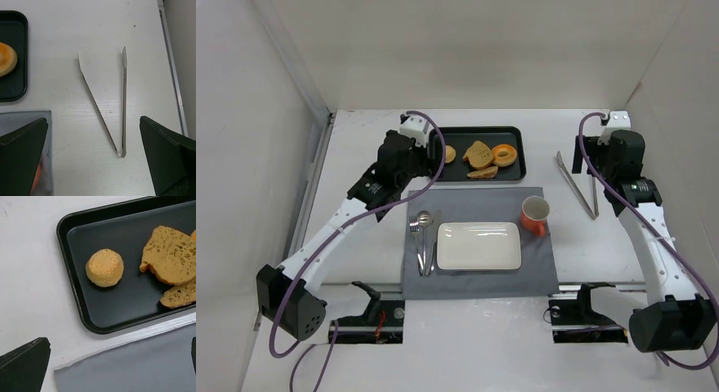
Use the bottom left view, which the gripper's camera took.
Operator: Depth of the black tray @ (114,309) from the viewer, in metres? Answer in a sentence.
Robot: The black tray @ (114,309) has a depth from the camera of 0.421 metres.
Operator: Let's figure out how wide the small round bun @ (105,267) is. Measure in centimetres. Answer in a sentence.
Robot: The small round bun @ (105,267) measures 6.2 centimetres across.
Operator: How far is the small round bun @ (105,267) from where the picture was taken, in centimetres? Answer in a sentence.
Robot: The small round bun @ (105,267) sits 40.3 centimetres from the camera.
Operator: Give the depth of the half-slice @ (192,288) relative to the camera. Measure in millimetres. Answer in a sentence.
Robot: From the viewpoint of this photo, the half-slice @ (192,288) is 407 millimetres away.
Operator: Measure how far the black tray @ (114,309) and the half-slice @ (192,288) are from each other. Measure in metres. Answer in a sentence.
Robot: Going straight from the black tray @ (114,309) to the half-slice @ (192,288) covers 0.136 metres.
